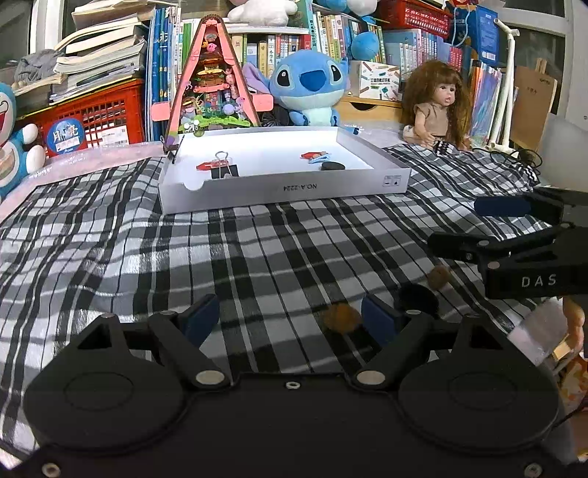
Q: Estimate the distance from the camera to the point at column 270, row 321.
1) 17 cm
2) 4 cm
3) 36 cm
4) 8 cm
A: 1)
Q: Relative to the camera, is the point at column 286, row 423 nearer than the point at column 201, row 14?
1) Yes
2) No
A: 1)
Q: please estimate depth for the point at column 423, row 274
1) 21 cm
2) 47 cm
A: 1)
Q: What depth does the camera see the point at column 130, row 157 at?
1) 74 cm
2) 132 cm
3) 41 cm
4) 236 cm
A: 3)
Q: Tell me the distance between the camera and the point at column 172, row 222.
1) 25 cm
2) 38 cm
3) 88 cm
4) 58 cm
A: 1)
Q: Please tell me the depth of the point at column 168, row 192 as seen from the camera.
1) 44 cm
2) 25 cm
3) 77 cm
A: 2)
